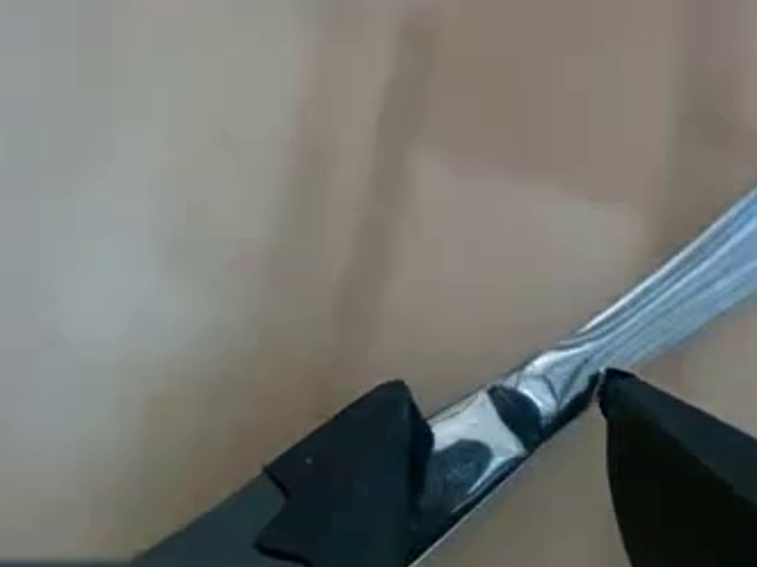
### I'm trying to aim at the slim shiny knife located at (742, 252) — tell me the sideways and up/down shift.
right 35 mm / up 22 mm

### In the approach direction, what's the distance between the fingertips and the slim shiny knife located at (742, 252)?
13 mm

